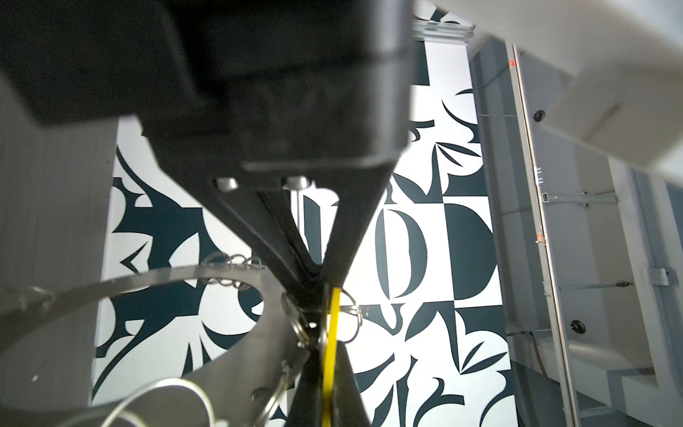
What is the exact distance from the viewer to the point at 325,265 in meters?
0.086

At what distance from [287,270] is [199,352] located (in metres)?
0.574

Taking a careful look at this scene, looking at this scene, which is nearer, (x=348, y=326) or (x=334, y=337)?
(x=334, y=337)

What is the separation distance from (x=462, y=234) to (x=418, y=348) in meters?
0.298

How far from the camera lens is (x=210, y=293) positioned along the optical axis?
21.73 inches

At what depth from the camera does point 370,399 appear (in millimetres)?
555

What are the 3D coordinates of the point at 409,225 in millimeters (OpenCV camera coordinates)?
(218, 23, 628)

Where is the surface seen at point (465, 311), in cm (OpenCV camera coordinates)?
(35.7, 22.8, 61.0)

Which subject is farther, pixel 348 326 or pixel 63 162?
pixel 348 326

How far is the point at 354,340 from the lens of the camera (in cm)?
56.9

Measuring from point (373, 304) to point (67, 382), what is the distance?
0.595m

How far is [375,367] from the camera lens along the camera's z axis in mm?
566

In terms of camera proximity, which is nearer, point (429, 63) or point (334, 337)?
point (334, 337)

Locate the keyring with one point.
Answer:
[230,269]

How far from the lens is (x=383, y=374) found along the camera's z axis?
56.6 centimetres

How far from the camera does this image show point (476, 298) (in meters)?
0.619

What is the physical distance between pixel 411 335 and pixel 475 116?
610 millimetres

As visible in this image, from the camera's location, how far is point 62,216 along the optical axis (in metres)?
0.410
